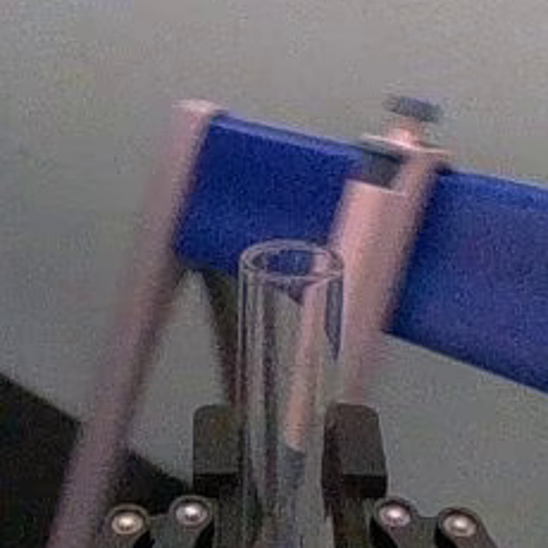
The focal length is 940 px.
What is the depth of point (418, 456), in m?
0.51
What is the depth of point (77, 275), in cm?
69.1
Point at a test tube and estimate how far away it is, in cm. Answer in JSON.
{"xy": [299, 546], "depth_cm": 14.3}
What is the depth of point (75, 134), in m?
0.68
